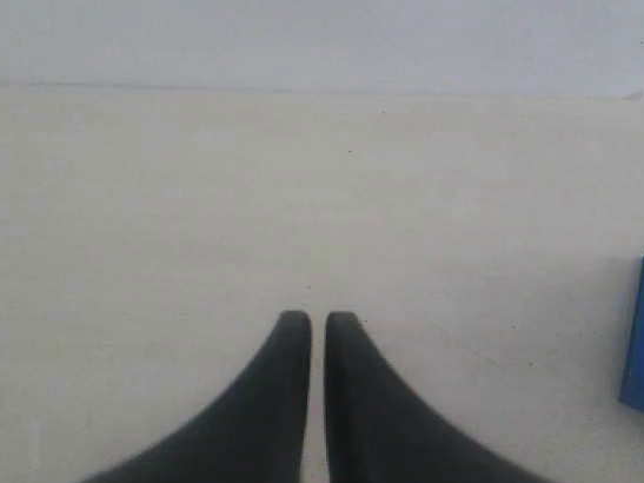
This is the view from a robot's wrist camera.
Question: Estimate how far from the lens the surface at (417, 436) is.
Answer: 72 mm

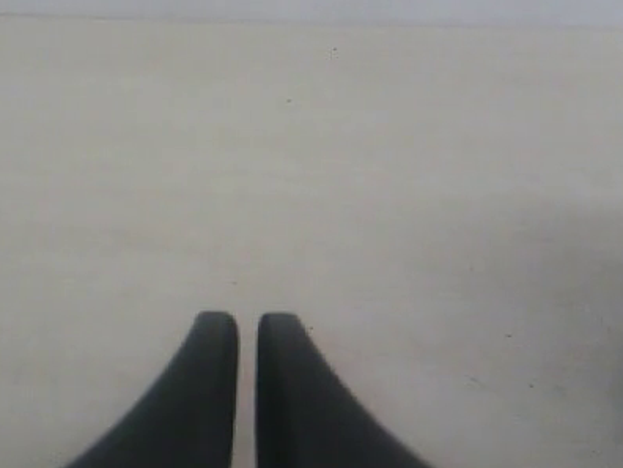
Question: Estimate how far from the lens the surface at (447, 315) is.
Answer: 397 mm

